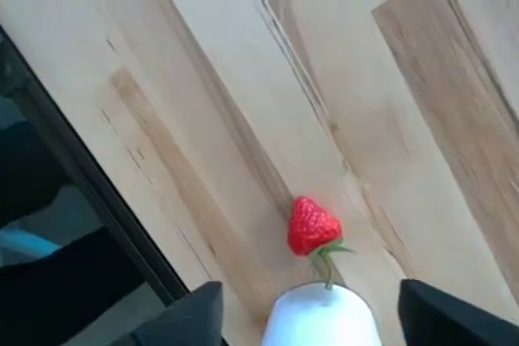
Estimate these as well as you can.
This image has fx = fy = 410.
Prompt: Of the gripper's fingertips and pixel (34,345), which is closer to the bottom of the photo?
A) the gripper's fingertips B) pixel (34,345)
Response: B

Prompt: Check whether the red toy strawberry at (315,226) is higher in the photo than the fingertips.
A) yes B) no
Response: A

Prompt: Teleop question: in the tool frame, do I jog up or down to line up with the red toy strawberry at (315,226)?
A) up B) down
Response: B

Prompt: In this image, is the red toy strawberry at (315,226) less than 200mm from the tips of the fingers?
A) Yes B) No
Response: A

